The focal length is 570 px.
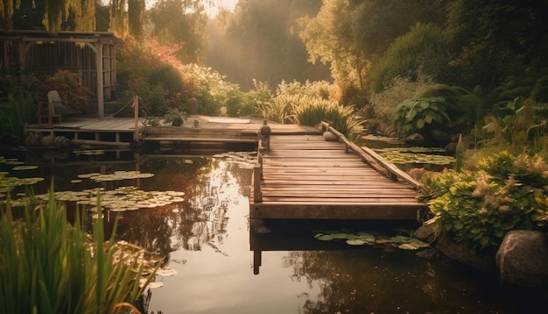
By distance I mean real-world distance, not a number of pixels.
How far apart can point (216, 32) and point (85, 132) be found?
44613 millimetres

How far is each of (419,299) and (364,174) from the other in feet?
14.1

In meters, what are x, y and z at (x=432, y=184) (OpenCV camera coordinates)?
(2.07, 0.36, 7.41)

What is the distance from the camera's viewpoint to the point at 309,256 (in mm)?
6523

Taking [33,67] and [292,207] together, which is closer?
[292,207]

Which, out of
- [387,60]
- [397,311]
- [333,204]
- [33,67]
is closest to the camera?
[397,311]

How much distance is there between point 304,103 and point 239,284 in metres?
13.2

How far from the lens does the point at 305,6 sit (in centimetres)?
5112

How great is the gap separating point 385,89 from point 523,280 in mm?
19129

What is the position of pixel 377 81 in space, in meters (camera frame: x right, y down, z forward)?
(4.62, -3.37, 25.27)

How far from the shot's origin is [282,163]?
10641 mm

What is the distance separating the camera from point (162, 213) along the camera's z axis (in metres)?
8.11

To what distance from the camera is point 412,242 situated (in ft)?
22.3

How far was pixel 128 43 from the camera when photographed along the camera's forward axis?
23.5 m

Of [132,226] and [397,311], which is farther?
[132,226]

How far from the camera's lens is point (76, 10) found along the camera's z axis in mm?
11414

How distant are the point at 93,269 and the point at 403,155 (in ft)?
36.9

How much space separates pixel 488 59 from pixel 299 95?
7.42 m

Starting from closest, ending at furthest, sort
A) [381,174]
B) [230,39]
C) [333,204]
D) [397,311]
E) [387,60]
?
[397,311], [333,204], [381,174], [387,60], [230,39]

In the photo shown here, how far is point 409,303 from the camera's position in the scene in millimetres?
5188

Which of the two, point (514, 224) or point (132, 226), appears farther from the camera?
point (132, 226)

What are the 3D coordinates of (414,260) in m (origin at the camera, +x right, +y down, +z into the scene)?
(1.57, 1.15, 6.35)

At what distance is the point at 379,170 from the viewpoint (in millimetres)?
9633
